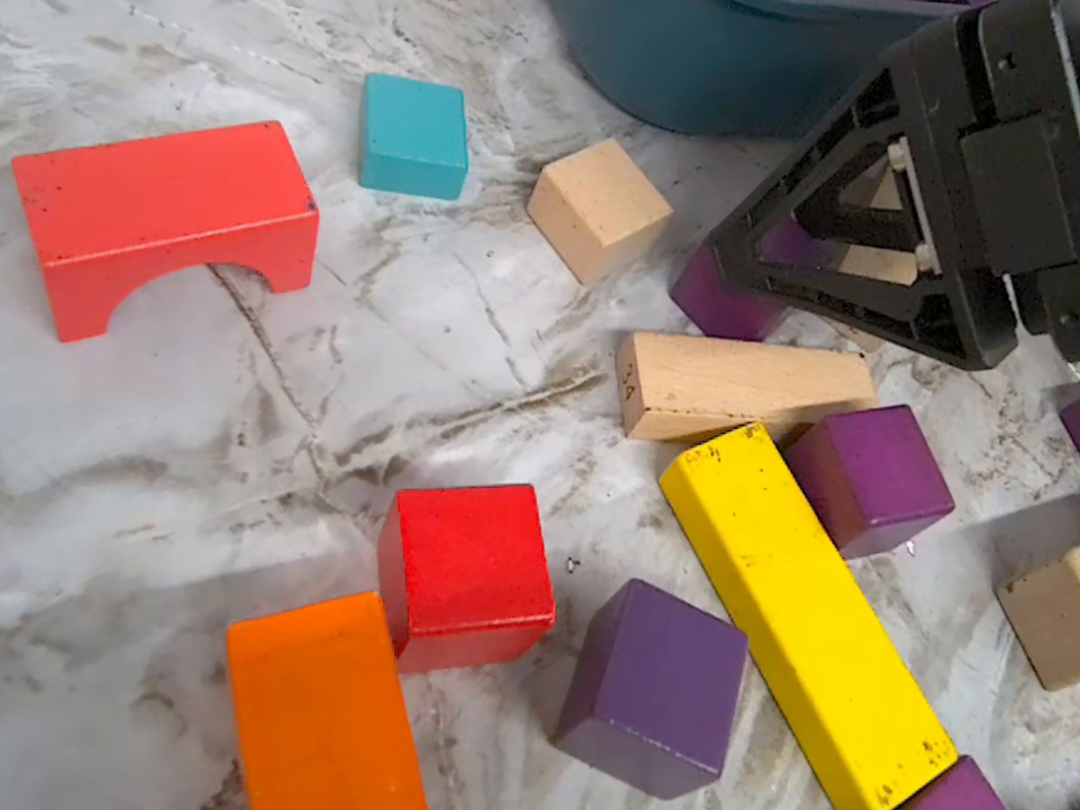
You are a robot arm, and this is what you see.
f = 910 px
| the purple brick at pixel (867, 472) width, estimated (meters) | 0.033 |
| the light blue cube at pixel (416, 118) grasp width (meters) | 0.028 |
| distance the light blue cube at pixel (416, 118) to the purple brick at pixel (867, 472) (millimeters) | 147 |
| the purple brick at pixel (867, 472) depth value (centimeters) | 22.4 |
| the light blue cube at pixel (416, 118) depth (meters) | 0.251 |
